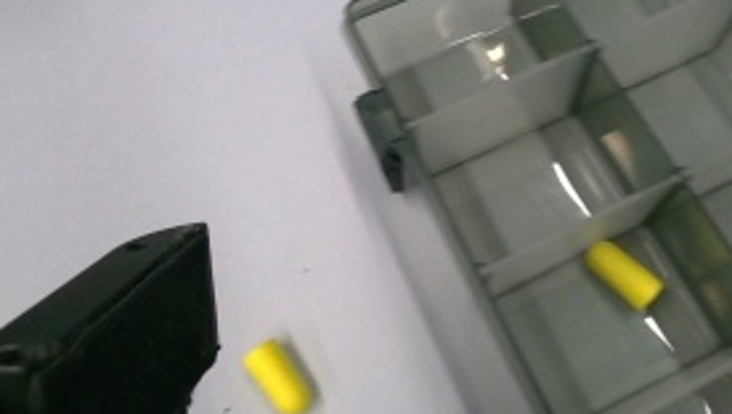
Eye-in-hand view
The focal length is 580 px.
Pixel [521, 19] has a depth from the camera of 0.213 m.
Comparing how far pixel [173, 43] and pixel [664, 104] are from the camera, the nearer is pixel [664, 104].
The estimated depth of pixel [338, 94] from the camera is 0.227 m.
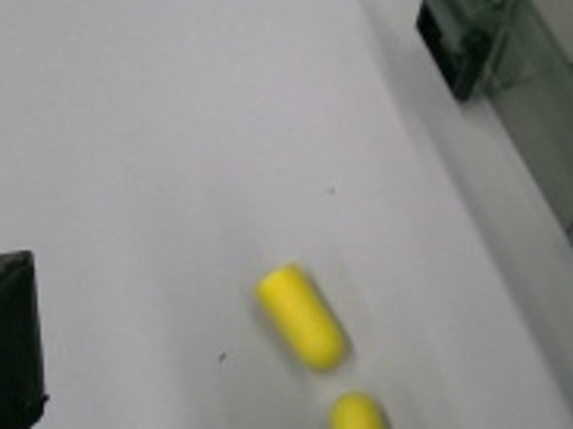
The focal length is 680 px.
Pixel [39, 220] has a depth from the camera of 0.181 m.
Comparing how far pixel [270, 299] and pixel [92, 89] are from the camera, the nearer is pixel [270, 299].
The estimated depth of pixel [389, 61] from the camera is 0.195 m.
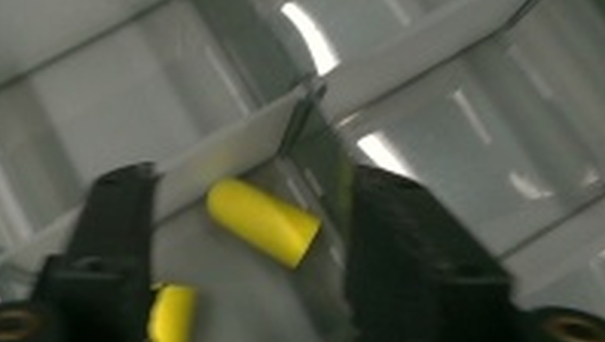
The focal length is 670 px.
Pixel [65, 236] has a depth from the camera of 0.094 m.
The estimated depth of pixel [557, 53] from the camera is 0.173 m.
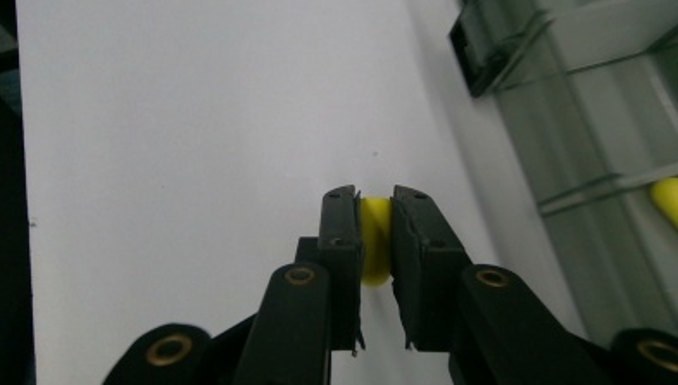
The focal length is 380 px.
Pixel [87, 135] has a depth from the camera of 0.146 m.
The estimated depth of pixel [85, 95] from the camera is 0.150 m.
